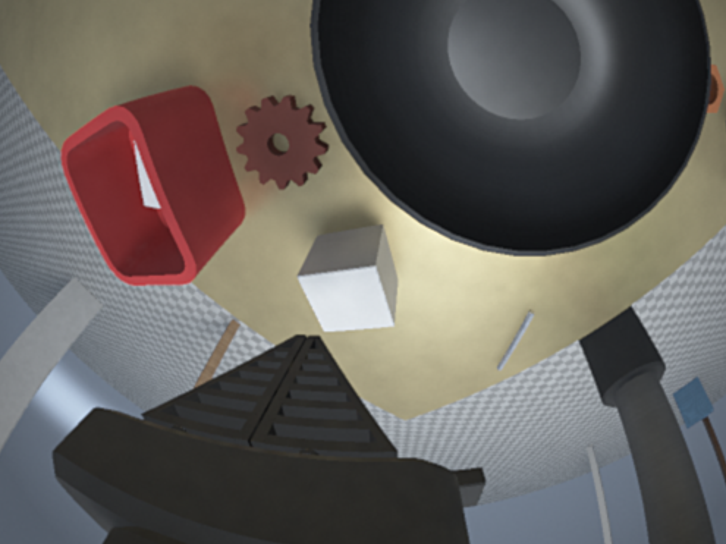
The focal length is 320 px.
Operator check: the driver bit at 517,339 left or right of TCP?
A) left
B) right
B
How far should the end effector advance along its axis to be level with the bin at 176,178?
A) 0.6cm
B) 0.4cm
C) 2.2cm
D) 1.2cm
C
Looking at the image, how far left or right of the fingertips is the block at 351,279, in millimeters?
Right by 16mm.
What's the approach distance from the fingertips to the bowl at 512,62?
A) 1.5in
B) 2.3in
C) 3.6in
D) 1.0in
A
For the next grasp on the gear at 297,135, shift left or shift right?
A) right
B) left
B
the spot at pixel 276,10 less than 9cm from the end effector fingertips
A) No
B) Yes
A
